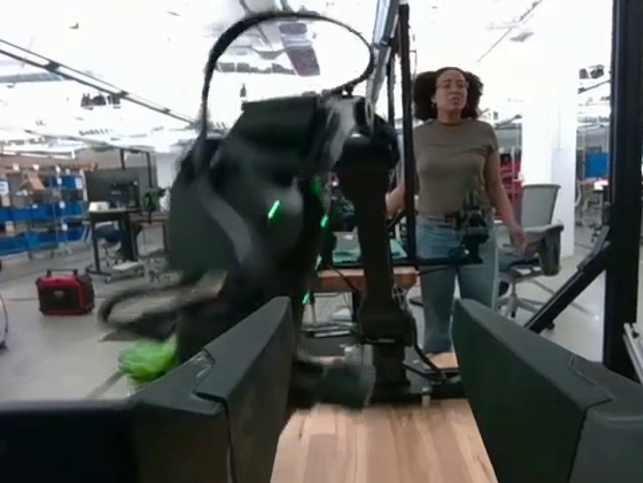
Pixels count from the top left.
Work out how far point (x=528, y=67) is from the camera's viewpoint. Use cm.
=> In this image, the depth of point (x=528, y=67) is roughly 449.9 centimeters.
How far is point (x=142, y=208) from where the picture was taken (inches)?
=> In this image, the depth of point (x=142, y=208) is roughly 210.1 inches.
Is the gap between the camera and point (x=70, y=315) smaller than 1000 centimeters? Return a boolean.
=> True
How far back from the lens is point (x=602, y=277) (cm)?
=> The range from the camera to point (x=602, y=277) is 67.7 centimeters.
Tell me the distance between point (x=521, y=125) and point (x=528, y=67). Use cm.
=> From point (x=521, y=125) to point (x=528, y=67) it is 59.9 centimeters.
